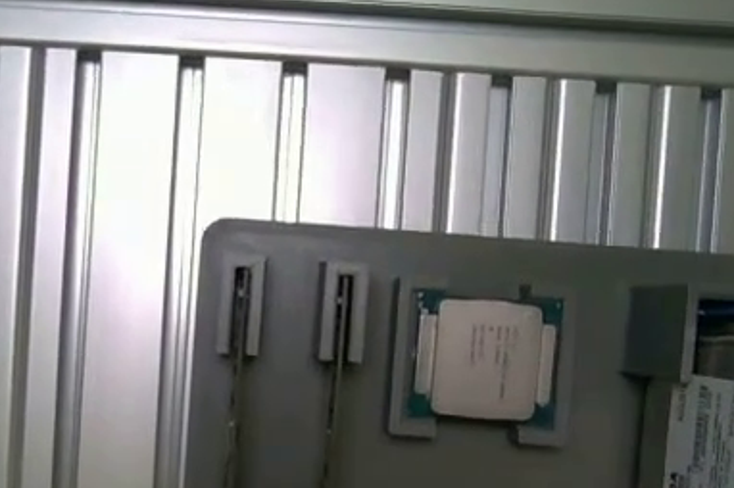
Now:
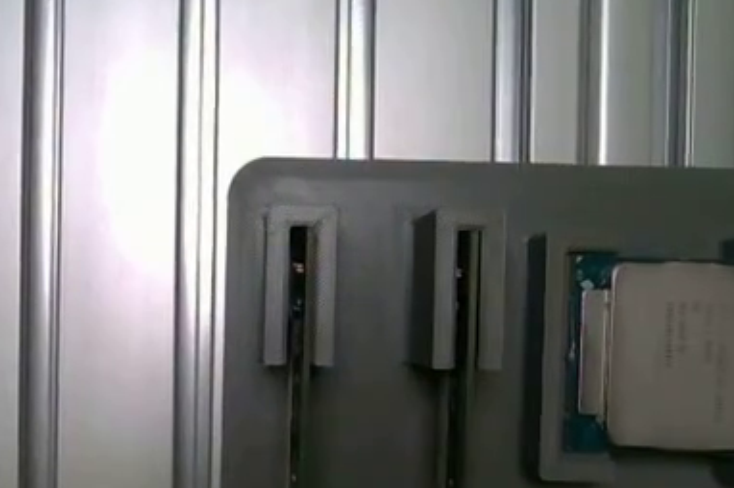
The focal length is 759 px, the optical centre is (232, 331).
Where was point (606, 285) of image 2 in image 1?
[436, 312]
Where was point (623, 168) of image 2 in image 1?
[454, 235]
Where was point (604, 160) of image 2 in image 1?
[450, 226]
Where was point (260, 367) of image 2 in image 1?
[214, 355]
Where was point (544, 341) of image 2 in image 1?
[395, 345]
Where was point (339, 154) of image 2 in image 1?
[276, 216]
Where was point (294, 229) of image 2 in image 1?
[238, 269]
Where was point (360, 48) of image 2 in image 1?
[293, 147]
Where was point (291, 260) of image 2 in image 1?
[235, 288]
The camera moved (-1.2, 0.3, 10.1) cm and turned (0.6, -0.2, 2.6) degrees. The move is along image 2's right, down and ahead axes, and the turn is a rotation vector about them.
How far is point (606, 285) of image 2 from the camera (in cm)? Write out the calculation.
In image 1: (436, 312)
Lens distortion: small
With the camera's turn undone = (436, 312) rotated by (-0.6, 0.2, -2.6) degrees = (438, 311)
Shift in x = 438 - 606 = -168 px
Pixels from centre = 438 - 232 = 206 px
Depth = (focal length * move right - pixels from centre * move ahead) / shift = (759 * (-1.2) - 206 * 10.1) / (-168) = (-910.8 - 2080.6) / (-168) = -2991.4 / (-168) = 17.8 cm
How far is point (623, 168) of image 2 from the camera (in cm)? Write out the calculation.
In image 1: (454, 235)
Lens distortion: small
With the camera's turn undone = (454, 235) rotated by (-0.6, 0.2, -2.6) degrees = (452, 233)
Shift in x = 452 - 623 = -171 px
Pixels from centre = 452 - 232 = 220 px
Depth = (focal length * move right - pixels from centre * move ahead) / shift = (759 * (-1.2) - 220 * 10.1) / (-171) = (-910.8 - 2222) / (-171) = -3132.8 / (-171) = 18.3 cm
